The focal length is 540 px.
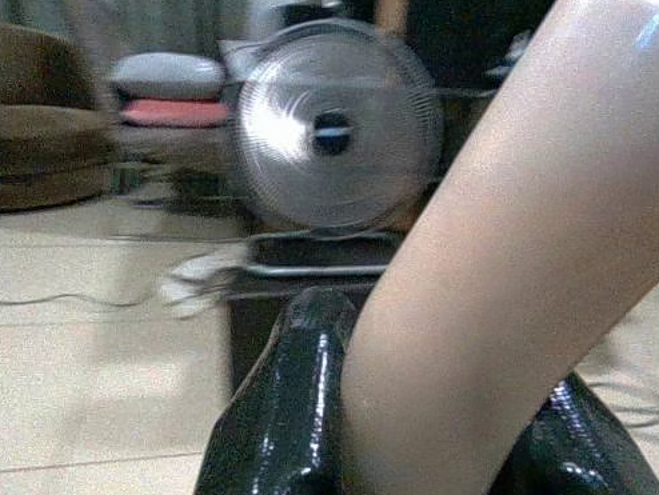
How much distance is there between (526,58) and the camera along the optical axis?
0.208ft

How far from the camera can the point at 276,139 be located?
3.589 feet

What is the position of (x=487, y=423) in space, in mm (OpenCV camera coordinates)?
(17, 19, 58)

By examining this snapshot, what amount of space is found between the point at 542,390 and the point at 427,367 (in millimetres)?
13

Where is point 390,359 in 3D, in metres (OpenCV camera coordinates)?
(0.007, 0.013, 0.060)

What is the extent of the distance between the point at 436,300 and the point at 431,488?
0.074ft

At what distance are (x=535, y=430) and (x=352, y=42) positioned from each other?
111.4cm

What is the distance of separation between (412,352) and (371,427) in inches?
0.41

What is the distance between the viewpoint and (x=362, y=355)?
0.206 ft

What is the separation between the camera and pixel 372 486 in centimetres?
6.4

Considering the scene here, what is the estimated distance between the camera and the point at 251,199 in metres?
1.144

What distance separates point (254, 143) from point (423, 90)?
14.12 inches

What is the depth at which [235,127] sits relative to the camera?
1.095 m

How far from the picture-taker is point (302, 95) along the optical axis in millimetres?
1087

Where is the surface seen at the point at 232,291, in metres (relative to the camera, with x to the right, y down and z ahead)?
(-0.191, 0.087, 1.075)

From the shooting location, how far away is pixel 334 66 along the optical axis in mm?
1085

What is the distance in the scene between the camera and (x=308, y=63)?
1.084 meters
